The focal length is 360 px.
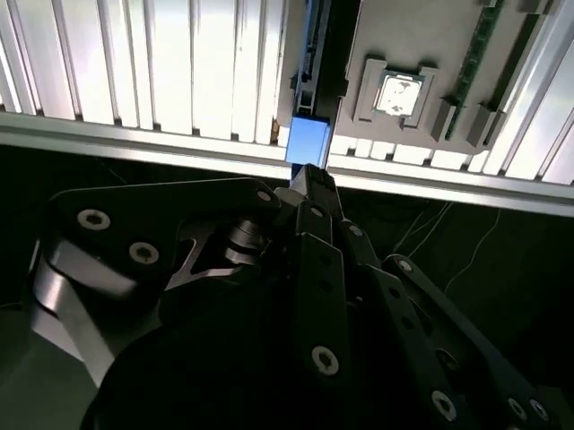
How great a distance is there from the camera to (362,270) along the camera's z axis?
0.104 m

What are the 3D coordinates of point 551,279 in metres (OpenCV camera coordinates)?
(1.158, 0.288, 1.530)

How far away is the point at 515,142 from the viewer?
349 mm

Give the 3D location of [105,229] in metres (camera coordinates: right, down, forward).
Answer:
(-0.037, 0.003, 0.073)

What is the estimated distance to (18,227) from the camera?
145.9 centimetres

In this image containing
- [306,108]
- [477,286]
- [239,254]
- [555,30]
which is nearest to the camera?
[239,254]

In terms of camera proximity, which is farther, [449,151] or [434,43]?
[449,151]

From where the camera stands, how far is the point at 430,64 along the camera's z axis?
12.07 inches

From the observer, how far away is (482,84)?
0.313 meters

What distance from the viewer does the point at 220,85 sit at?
333 millimetres

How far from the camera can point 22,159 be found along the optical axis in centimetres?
130.3

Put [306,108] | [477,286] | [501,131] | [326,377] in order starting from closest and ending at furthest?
[326,377] → [306,108] → [501,131] → [477,286]

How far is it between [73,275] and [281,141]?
1.000 ft

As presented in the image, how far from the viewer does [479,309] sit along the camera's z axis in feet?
5.379

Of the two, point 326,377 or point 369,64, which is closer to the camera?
point 326,377

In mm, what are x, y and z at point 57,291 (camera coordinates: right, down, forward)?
(-47, 16, 73)

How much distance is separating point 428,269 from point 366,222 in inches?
14.92

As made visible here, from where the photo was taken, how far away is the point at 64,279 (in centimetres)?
7.1

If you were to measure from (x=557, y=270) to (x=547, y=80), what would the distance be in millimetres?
1553

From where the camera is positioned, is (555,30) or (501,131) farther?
(501,131)

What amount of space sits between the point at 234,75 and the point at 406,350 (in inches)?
12.07

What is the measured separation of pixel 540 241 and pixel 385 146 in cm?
143.1

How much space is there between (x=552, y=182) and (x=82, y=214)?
438mm
